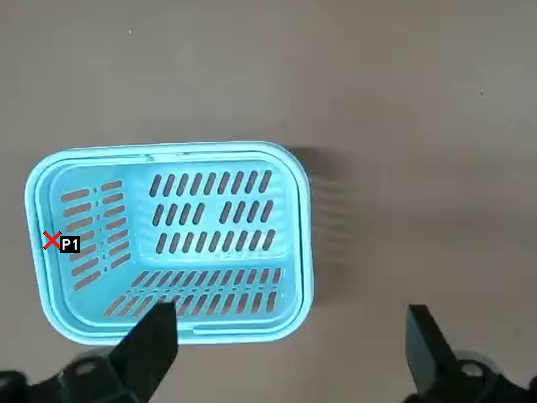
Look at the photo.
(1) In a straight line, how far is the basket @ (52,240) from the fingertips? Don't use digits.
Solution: forty-three centimetres
